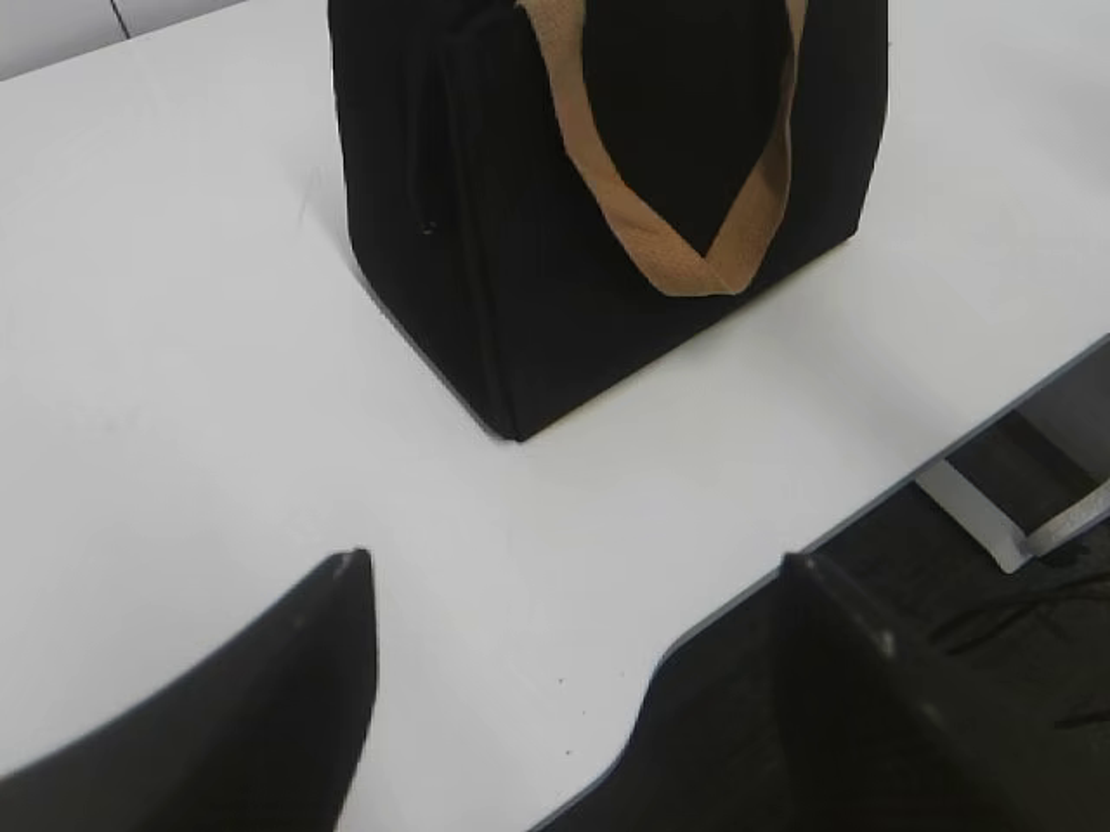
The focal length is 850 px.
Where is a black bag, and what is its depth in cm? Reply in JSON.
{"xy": [522, 260], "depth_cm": 33.8}
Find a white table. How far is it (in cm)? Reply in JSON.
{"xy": [193, 399], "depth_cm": 41.0}
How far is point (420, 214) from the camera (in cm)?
34.3
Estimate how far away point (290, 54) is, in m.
0.601
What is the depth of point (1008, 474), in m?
1.171
